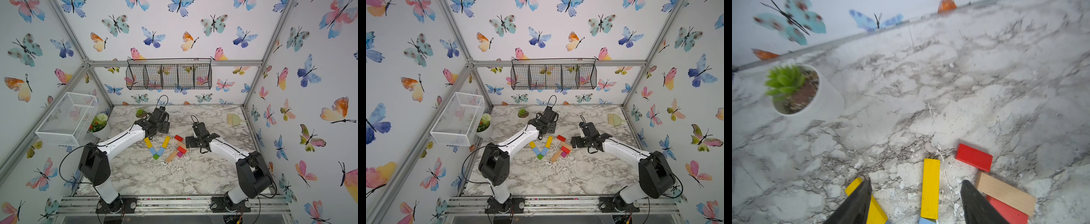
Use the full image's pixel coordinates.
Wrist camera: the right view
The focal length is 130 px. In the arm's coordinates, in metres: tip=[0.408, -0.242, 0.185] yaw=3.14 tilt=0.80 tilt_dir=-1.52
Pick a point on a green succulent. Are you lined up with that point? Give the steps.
Green succulent: at (786, 77)
Spot straight below the gripper: (917, 169)
Error right in the picture ≈ -0.201 m
Error up in the picture ≈ 0.132 m
Picture right, in the arm's axes = (cos(yaw), sin(yaw)) = (cos(3.14), sin(3.14)) = (-1.000, 0.002)
Picture up, in the arm's axes = (-sin(yaw), cos(yaw)) = (-0.002, -1.000)
Move = error right · picture right + error up · picture up = -0.201 · (-1.000, 0.002) + 0.132 · (-0.002, -1.000) = (0.201, -0.132) m
Target = tip + move = (0.408, -0.242) + (0.201, -0.132) = (0.609, -0.374) m
Distance to move = √(0.201² + (-0.132)²) = 0.240 m
Lined up (within 0.02 m)? 0.240 ≥ 0.02, so no
